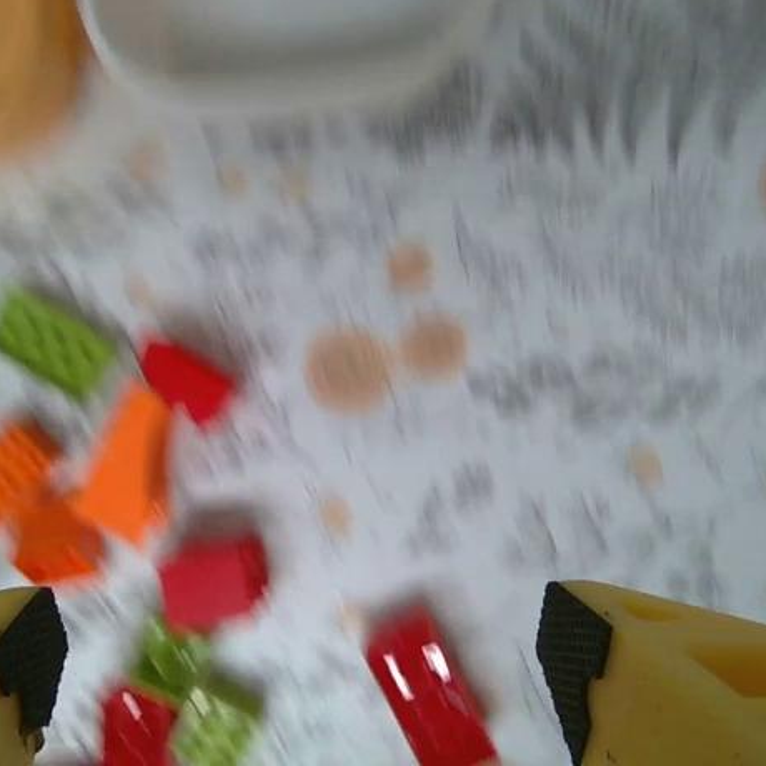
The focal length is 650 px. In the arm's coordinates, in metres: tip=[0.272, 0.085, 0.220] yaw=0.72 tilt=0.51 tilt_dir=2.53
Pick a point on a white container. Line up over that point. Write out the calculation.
White container: pixel (210, 40)
Going straight down, the gripper lands at: (358, 468)
Error right in the image ≈ -0.065 m
Error up in the image ≈ 0.203 m
Image right, in the arm's axes = (cos(yaw), sin(yaw)) = (cos(0.72), sin(0.72)) = (0.752, 0.659)
Image up, in the arm's axes = (-sin(yaw), cos(yaw)) = (-0.659, 0.752)
Move = error right · image right + error up · image up = -0.065 · (0.752, 0.659) + 0.203 · (-0.659, 0.752) = (-0.183, 0.110) m
New position = tip + move = (0.272, 0.085) + (-0.183, 0.110) = (0.089, 0.195) m
Length of the move = √((-0.183)² + 0.110²) = 0.214 m
Lined up before the move (within 0.02 m)? 0.214 ≥ 0.02, so no
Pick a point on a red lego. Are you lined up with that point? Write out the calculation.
Red lego: pixel (432, 703)
Going straight down, the gripper lands at: (358, 468)
Error right in the image ≈ 0.029 m
Error up in the image ≈ -0.097 m
Image right, in the arm's axes = (cos(yaw), sin(yaw)) = (cos(0.72), sin(0.72)) = (0.752, 0.659)
Image up, in the arm's axes = (-sin(yaw), cos(yaw)) = (-0.659, 0.752)
Move = error right · image right + error up · image up = 0.029 · (0.752, 0.659) + (-0.097) · (-0.659, 0.752) = (0.086, -0.054) m
New position = tip + move = (0.272, 0.085) + (0.086, -0.054) = (0.358, 0.031) m
Length of the move = √(0.086² + (-0.054)²) = 0.102 m
Lined up (within 0.02 m)? 0.102 ≥ 0.02, so no
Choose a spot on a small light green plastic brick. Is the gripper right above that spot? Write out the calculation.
Small light green plastic brick: pixel (50, 342)
Going straight down, the gripper lands at: (358, 468)
Error right in the image ≈ -0.144 m
Error up in the image ≈ 0.062 m
Image right, in the arm's axes = (cos(yaw), sin(yaw)) = (cos(0.72), sin(0.72)) = (0.752, 0.659)
Image up, in the arm's axes = (-sin(yaw), cos(yaw)) = (-0.659, 0.752)
Move = error right · image right + error up · image up = -0.144 · (0.752, 0.659) + 0.062 · (-0.659, 0.752) = (-0.149, -0.048) m
New position = tip + move = (0.272, 0.085) + (-0.149, -0.048) = (0.123, 0.037) m
Length of the move = √((-0.149)² + (-0.048)²) = 0.157 m
Lined up (within 0.02 m)? 0.157 ≥ 0.02, so no
